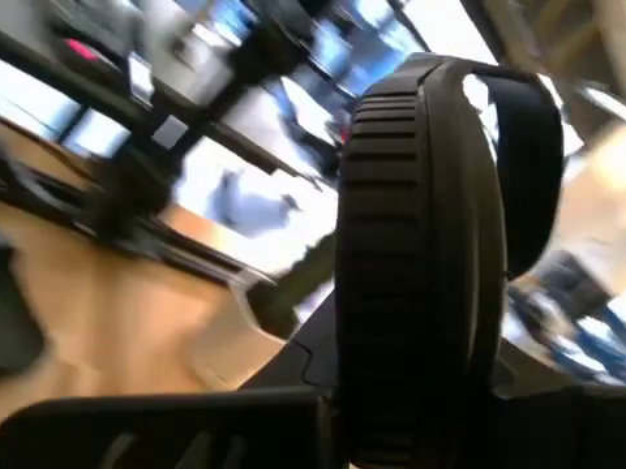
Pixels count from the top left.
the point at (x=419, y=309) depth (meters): 0.06
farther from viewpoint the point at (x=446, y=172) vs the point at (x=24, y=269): point at (x=24, y=269)
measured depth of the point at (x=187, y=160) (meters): 0.66
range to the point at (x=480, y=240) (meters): 0.07
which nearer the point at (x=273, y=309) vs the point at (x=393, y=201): point at (x=393, y=201)
